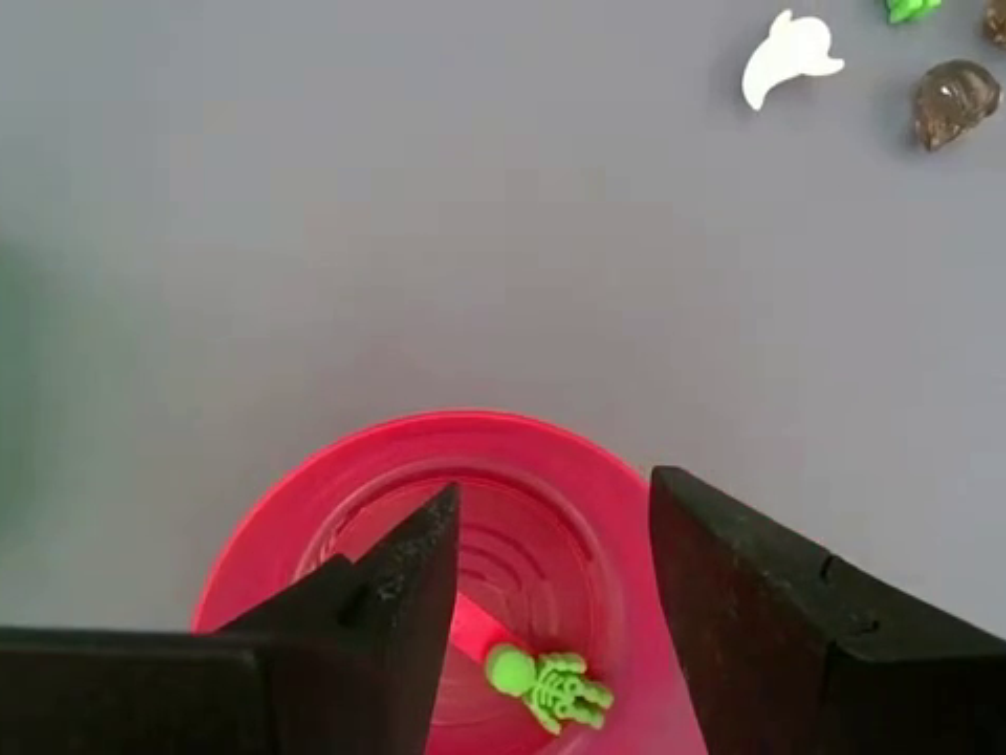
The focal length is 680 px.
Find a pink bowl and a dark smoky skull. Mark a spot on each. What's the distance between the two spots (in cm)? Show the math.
Pink bowl: at (552, 548), depth ≈ 18.8 cm
Dark smoky skull: at (958, 97), depth ≈ 19.4 cm
Gap across the image ≈ 17.4 cm
Depth gap = 19.4 - 18.8 = 0.6 cm
Distance = √(gap across the image² + depth gap²) = √(17.4² + 0.6²) = 17.4 cm
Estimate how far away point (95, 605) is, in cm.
18.2
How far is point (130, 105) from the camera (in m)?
0.187
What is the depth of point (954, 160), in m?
0.209
